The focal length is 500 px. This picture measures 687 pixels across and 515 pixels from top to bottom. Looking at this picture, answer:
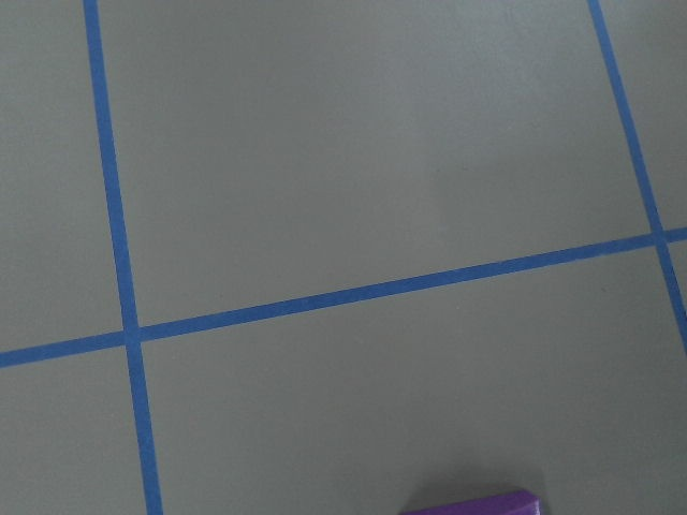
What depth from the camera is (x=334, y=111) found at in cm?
38.2

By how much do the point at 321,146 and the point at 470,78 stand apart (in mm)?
133

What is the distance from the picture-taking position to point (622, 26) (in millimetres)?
418

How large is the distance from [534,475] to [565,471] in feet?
0.078

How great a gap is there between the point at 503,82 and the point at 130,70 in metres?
0.289

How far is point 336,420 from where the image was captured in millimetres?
348

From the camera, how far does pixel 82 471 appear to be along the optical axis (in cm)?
32.8

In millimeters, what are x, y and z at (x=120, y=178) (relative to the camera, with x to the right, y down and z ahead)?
(-161, -59, 359)

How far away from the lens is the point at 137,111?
36.8cm

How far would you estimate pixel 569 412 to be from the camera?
0.365 meters

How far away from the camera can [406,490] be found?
0.346 meters

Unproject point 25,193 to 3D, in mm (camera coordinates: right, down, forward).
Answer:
(-225, -47, 351)

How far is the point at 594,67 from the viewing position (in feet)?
1.344

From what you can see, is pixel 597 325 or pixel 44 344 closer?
pixel 44 344

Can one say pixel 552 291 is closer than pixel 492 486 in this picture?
No

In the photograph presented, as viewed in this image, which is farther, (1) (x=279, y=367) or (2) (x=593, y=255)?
(2) (x=593, y=255)

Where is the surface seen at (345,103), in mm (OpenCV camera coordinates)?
(1, -121, 384)

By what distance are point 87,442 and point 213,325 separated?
111 millimetres

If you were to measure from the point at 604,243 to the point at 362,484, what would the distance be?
10.12 inches

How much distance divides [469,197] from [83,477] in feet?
1.094

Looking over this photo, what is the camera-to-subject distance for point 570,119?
400mm
